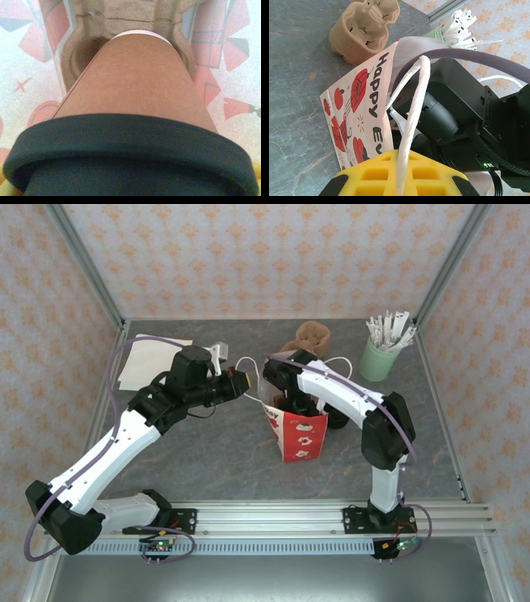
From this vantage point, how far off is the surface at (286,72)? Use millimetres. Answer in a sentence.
The estimated depth of the surface at (286,72) from the camera is 312 mm.

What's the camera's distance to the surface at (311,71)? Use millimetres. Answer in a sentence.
Judging by eye, the surface at (311,71) is 346 mm from the camera.

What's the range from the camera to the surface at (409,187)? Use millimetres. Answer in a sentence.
The camera is separated from the surface at (409,187) by 56 mm.

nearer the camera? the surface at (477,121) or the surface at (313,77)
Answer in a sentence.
Between the surface at (477,121) and the surface at (313,77), the one that comes first in depth is the surface at (477,121).

